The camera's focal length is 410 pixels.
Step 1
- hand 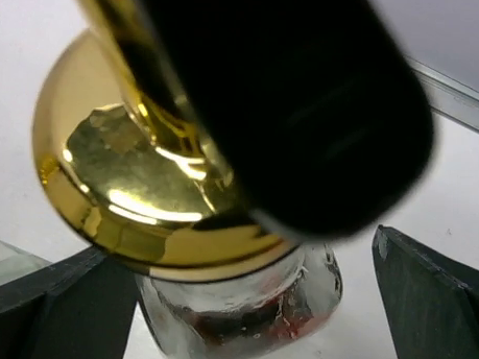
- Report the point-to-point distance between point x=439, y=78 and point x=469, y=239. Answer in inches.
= 5.5
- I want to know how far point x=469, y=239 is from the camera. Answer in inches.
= 11.4
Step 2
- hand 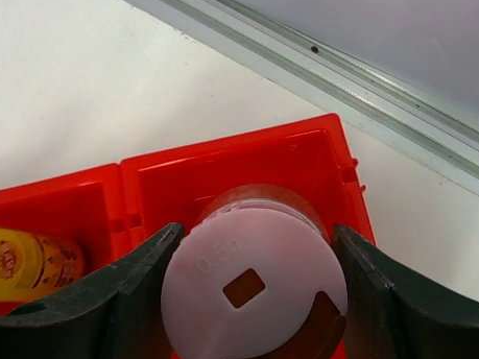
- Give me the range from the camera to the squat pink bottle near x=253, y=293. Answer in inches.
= 3.9
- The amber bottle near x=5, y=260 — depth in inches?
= 7.9
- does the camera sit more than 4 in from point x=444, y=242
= Yes
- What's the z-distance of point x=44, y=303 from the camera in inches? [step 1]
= 3.3
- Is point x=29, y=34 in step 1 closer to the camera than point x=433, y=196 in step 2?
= No
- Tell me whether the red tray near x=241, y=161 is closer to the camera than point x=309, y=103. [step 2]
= Yes
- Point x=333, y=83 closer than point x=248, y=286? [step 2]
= No
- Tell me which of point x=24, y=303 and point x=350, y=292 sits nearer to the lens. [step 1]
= point x=24, y=303
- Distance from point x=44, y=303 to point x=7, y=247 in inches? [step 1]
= 10.1
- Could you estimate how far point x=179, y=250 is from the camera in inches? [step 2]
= 4.0
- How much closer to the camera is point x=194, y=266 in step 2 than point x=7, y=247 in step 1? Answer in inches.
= 8.0
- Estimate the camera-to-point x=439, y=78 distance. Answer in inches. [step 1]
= 13.4
